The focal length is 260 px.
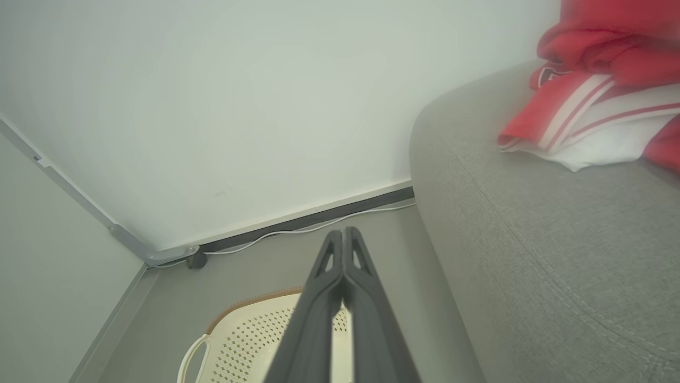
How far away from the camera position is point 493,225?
9.97 inches

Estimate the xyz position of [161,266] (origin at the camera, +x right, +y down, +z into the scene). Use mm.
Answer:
(-648, 198, 961)

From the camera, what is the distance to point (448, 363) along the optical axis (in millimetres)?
450

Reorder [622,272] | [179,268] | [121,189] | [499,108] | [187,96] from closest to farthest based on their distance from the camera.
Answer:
[622,272] < [499,108] < [187,96] < [121,189] < [179,268]

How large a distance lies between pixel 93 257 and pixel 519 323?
3.350 feet

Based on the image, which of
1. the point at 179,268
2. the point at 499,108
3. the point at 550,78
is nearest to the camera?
the point at 550,78

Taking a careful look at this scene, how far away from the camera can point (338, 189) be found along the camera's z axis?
31.36 inches

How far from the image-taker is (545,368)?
189 millimetres

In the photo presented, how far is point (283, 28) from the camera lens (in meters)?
0.530

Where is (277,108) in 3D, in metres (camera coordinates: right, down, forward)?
(-0.145, -0.253, 0.635)

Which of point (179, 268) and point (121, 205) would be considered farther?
point (179, 268)

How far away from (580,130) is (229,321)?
585 mm

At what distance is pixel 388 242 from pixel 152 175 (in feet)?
2.270

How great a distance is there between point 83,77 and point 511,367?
926mm

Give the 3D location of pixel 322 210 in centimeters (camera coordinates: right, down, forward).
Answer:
(-4.7, -0.6, 83.5)

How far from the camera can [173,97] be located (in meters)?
0.610

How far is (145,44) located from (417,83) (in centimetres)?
59.5

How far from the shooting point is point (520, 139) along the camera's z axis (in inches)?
10.24

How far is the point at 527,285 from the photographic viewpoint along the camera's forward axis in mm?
206

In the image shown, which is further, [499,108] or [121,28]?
[121,28]

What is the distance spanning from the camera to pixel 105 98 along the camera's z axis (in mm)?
604

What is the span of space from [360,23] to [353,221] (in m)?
0.502

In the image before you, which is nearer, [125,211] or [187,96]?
[187,96]
